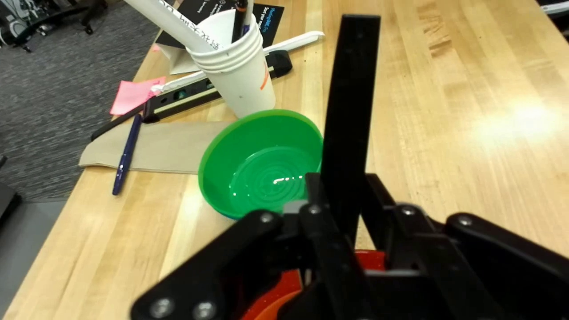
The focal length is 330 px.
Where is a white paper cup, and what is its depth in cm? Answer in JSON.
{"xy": [234, 65], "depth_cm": 33.2}
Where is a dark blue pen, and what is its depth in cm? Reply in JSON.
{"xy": [133, 136], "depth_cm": 44.8}
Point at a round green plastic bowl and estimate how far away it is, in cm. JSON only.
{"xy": [263, 152], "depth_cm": 35.3}
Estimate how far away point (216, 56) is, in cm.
32.5
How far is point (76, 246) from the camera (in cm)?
36.9
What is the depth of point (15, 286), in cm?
169.0
